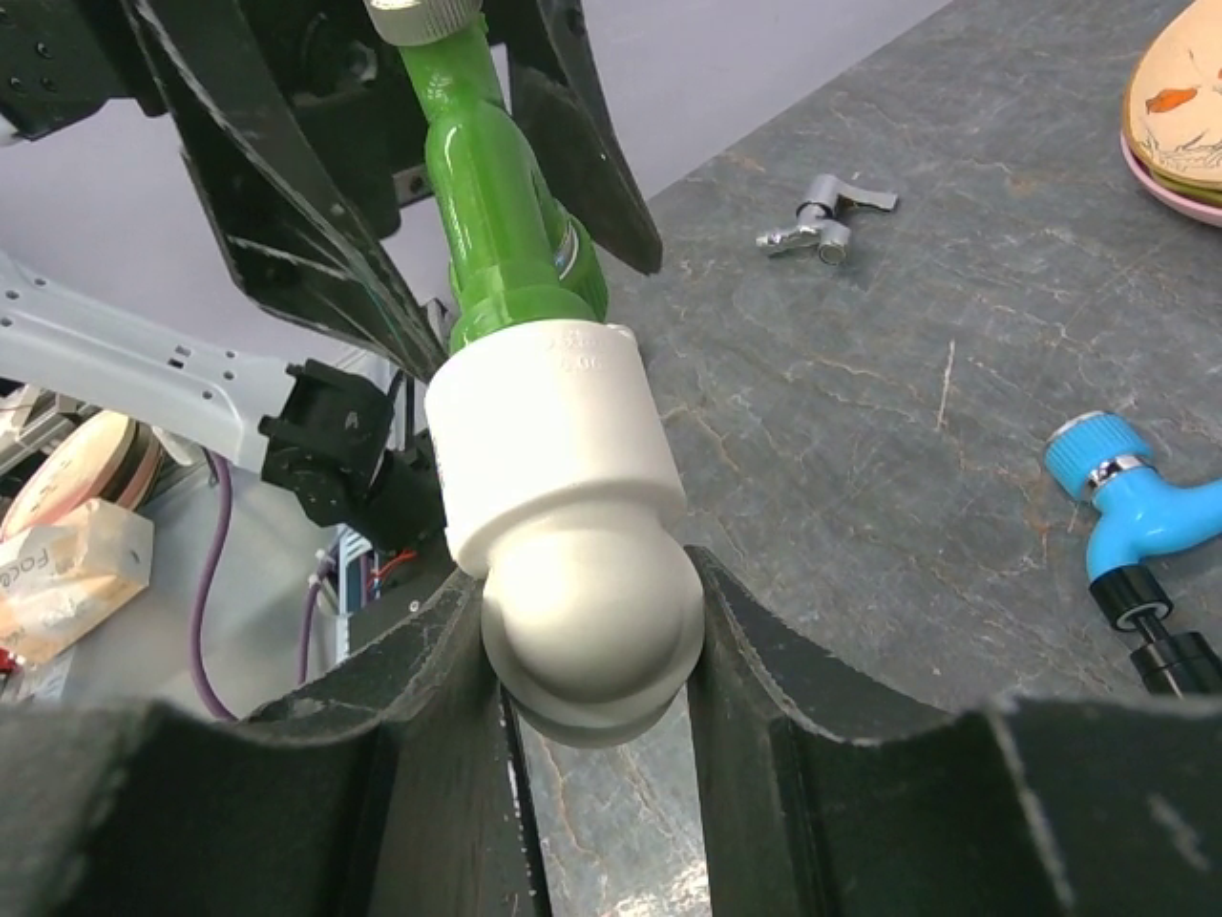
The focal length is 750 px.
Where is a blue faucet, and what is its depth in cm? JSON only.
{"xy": [1096, 457], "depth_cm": 32.8}
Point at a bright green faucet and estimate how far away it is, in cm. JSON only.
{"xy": [524, 262], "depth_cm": 13.2}
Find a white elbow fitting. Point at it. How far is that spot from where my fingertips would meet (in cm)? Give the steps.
Where the fingertips would meet: pixel (598, 564), depth: about 14.9 cm
White elbow fitting: pixel (562, 488), depth: about 10.4 cm
Forward = object depth - fingertip depth = 10.4 - 14.9 = -4.5 cm
Right of the fingertips: about -0.4 cm
Down from the fingertips: about -1.7 cm
Distance = sqrt(forward^2 + right^2 + down^2) = sqrt((-4.5)^2 + (-0.4)^2 + (-1.7)^2) = 4.8 cm
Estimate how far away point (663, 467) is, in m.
0.115
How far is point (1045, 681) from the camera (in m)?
0.318
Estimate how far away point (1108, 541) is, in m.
0.312
